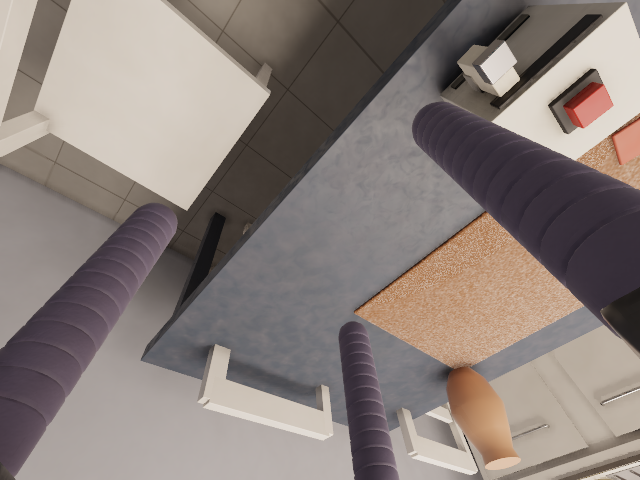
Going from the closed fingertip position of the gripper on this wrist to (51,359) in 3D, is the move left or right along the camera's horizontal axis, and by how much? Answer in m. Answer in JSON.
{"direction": "left", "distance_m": 0.055}

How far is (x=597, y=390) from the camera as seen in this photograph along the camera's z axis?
67.38 inches

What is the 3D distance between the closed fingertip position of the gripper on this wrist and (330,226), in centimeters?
59.9

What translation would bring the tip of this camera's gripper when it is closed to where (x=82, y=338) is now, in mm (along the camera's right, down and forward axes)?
(-54, 26, -68)

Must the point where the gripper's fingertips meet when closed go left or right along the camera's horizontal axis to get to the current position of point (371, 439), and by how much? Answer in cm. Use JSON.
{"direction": "right", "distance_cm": 2.3}

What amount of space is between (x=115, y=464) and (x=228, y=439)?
0.400m

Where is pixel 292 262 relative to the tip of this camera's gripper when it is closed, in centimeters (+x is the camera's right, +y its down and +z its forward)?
(-7.0, 6.2, 65.7)

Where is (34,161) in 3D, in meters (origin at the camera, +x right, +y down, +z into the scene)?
(-1.256, -0.345, 1.332)

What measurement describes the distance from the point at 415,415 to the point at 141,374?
3.934 feet

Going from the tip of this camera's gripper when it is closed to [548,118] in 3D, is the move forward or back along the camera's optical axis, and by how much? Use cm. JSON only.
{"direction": "forward", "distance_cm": 28.8}

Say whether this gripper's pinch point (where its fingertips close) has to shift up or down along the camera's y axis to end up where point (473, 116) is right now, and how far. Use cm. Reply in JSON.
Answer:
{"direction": "up", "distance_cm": 3.2}

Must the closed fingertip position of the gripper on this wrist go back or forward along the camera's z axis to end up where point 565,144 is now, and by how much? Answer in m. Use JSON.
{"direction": "forward", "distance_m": 0.314}

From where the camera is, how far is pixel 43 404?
6.2 cm

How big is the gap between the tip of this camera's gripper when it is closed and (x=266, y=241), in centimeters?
62.4

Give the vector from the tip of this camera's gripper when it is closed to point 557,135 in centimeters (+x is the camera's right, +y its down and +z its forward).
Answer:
(35.2, -15.1, 30.4)

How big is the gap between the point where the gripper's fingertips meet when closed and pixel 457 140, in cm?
7.7

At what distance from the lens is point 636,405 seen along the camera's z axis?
61.93 inches

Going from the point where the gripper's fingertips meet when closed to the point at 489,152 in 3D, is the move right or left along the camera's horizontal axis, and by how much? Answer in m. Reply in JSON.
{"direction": "right", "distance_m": 0.040}

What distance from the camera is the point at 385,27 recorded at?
3.739 feet

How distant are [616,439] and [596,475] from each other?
0.233 metres
